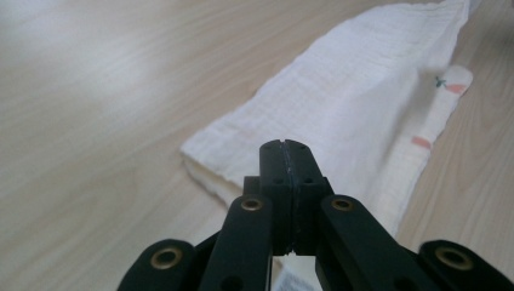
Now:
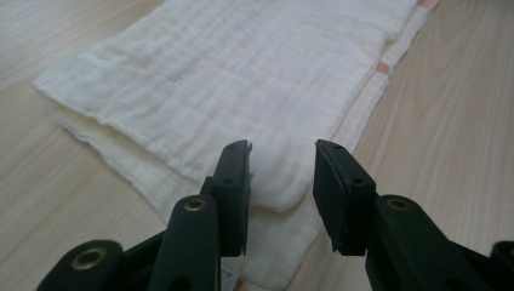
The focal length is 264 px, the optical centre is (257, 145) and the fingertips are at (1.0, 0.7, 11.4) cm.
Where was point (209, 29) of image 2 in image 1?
[291, 111]
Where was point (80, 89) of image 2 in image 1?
[211, 154]
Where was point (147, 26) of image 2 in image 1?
[250, 108]
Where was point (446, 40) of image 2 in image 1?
[486, 128]
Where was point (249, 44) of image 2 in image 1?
[319, 122]
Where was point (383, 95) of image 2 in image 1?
[427, 166]
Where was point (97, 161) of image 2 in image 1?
[224, 208]
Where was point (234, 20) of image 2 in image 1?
[308, 104]
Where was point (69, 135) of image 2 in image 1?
[202, 187]
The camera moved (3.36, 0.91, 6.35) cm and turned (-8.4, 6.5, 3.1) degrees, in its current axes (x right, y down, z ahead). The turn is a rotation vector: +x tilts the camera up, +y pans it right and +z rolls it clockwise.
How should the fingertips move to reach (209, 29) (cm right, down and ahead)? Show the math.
Match in image 1: (291, 111)
Lens distortion: small
Corrected for the turn = (291, 111) rotated by (8.4, -6.5, -3.1) degrees = (258, 70)
Disparity in x = 258 − 209 = 49 px
Pixels from centre = 258 − 257 = 1 px
Depth = (focal length × move right − pixels from centre × move ahead) / disparity = (264 × 3.36 − 1 × 6.35) / 49 = (887.04 − 6.35) / 49 = 880.69 / 49 = 18.0 cm
Right of the camera = (x − centre x) × depth / focal length = (209 − 257) × 18.0 / 264 = -3.3 cm
Down from the camera = (y − centre y) × depth / focal length = (29 − 145) × 18.0 / 264 = -7.9 cm
Offset = (right, down, depth) − fingertips = (-3.3, -7.9, 18.0) − (1.0, 0.7, 11.4) = (-4.3, -8.6, 6.6) cm
If I closed now, would that point be between the fingertips? no
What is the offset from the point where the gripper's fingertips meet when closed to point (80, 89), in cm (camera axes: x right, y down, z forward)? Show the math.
Match in image 1: (211, 154)
Lens distortion: small
Corrected for the turn = (211, 154) rotated by (8.4, -6.5, -3.1) degrees = (179, 118)
Disparity in x = 179 − 80 = 99 px
Pixels from centre = 179 − 257 = -78 px
Depth = (focal length × move right − pixels from centre × move ahead) / disparity = (264 × 3.36 − (-78) × 6.35) / 99 = (887.04 − (-495.3)) / 99 = 1382.34 / 99 = 14.0 cm
Right of the camera = (x − centre x) × depth / focal length = (80 − 257) × 14.0 / 264 = -9.4 cm
Down from the camera = (y − centre y) × depth / focal length = (89 − 145) × 14.0 / 264 = -3.0 cm
Offset = (right, down, depth) − fingertips = (-9.4, -3.0, 14.0) − (1.0, 0.7, 11.4) = (-10.4, -3.7, 2.6) cm
If I closed now, would that point be between the fingertips? no
